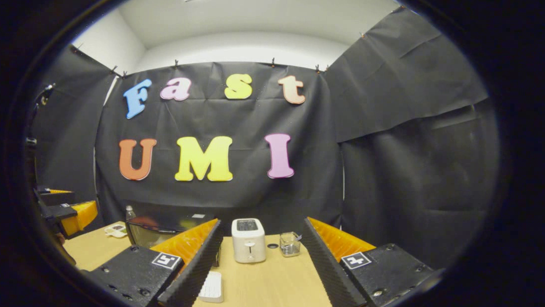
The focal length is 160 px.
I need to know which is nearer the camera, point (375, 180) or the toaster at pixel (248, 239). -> Looks like the toaster at pixel (248, 239).
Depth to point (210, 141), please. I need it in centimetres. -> Close to 94.4 centimetres.
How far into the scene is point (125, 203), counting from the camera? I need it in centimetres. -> Close to 62.0 centimetres.
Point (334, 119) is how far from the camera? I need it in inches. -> About 42.8 inches from the camera.
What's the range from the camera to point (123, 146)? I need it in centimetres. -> It's roughly 75.3 centimetres from the lens.
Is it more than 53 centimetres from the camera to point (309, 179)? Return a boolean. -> true
